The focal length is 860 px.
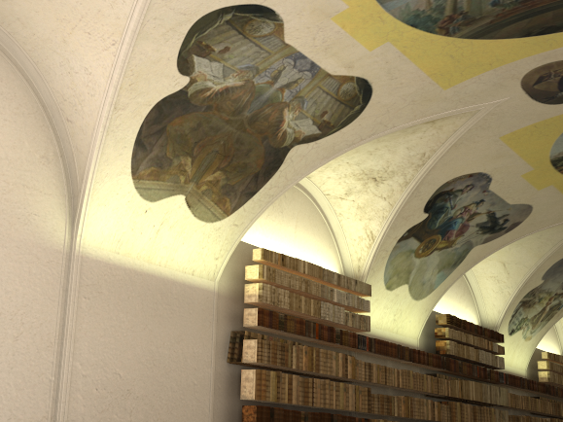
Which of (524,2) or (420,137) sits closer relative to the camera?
(524,2)

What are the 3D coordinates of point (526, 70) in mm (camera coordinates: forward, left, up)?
(13603, -3763, 2175)

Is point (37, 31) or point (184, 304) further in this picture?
point (184, 304)

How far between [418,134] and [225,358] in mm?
5139

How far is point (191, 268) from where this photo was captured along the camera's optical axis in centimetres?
1318

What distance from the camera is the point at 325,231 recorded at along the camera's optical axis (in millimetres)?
17240

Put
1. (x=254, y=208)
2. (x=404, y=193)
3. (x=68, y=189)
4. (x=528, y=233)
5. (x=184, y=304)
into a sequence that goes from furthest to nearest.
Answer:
(x=528, y=233) → (x=404, y=193) → (x=254, y=208) → (x=184, y=304) → (x=68, y=189)

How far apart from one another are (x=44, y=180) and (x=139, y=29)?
2387 millimetres

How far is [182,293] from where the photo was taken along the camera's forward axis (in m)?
13.0

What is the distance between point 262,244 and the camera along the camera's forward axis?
15.2 meters

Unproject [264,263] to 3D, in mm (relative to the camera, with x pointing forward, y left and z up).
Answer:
(14230, 278, -851)

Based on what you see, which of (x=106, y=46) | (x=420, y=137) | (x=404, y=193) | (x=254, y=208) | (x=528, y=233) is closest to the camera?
(x=106, y=46)

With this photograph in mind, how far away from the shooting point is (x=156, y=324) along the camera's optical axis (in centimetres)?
1236

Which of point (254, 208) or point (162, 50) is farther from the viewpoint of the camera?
point (254, 208)

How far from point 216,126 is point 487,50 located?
4157mm

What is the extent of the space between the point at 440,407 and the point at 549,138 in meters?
6.57

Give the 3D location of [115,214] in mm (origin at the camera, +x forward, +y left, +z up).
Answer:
(11625, 2266, -49)

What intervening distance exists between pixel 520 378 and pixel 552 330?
246 inches

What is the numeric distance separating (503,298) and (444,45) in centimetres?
1263

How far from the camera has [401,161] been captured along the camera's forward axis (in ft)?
52.5

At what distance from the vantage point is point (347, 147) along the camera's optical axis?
561 inches

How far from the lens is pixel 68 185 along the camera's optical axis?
11286mm

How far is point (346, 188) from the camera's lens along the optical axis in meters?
16.7
